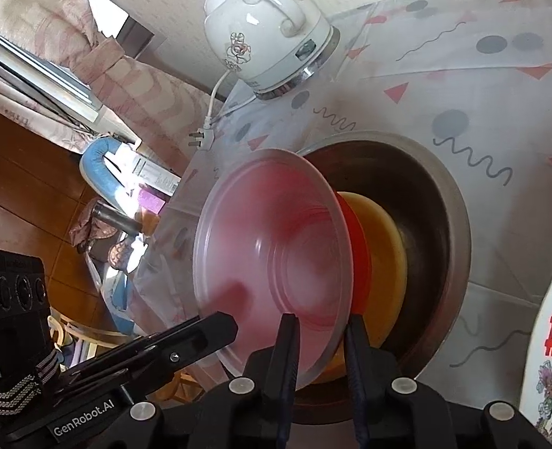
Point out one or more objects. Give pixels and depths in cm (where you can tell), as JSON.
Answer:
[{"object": "basin", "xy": [437, 207], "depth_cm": 14.1}, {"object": "pink striped curtain", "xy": [11, 12]}]

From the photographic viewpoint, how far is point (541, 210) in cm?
13.8

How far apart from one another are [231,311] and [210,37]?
35.5 centimetres

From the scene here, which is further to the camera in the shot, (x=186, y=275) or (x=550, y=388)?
(x=186, y=275)

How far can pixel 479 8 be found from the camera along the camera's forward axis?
0.778 feet

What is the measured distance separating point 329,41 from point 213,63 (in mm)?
403

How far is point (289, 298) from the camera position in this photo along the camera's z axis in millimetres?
186

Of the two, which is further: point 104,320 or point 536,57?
point 104,320

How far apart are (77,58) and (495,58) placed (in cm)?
66.5

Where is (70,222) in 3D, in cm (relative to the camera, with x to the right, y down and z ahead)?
(-204.6, -3.6, 273.6)

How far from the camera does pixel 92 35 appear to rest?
1.583 ft

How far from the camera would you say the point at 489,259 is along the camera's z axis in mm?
152

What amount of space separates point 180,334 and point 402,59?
0.310m

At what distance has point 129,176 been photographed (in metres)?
1.003

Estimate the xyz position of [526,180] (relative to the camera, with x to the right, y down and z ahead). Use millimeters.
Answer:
(149, -29, 151)

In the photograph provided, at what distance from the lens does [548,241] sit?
0.129 m

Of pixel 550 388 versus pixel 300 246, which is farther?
pixel 300 246

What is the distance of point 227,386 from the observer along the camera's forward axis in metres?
0.078
